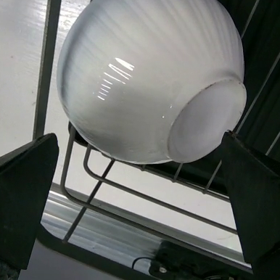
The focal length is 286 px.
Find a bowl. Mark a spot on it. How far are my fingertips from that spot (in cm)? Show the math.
Where the fingertips would meet: at (137, 141), depth ≈ 14.9 cm
Bowl: at (142, 70), depth ≈ 12.9 cm
Ahead = object depth - fingertip depth = 12.9 - 14.9 = -2.0 cm
Right of the fingertips ≈ 0.3 cm
Down from the fingertips ≈ -3.4 cm
Straight-line distance = √(ahead² + right² + down²) = √((-2.0)² + 0.3² + (-3.4)²) = 4.0 cm
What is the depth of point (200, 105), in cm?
13.6
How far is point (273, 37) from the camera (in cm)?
22.3
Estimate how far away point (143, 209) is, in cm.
36.4
